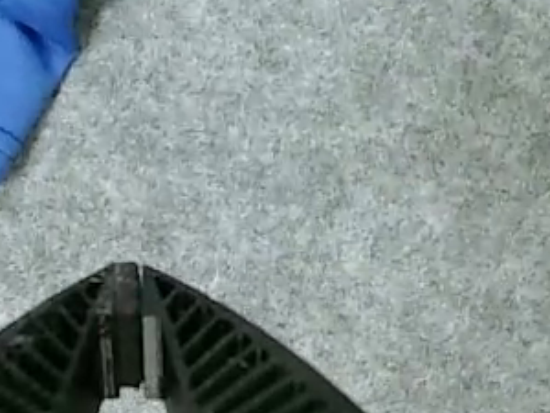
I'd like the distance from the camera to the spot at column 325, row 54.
Roughly 262 mm.
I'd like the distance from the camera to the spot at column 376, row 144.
Roughly 270 mm.
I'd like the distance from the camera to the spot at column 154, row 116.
Roughly 258 mm.
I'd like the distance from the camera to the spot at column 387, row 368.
Roughly 284 mm.
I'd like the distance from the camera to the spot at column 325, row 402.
Roughly 100 mm.
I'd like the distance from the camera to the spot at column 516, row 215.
Roughly 281 mm.
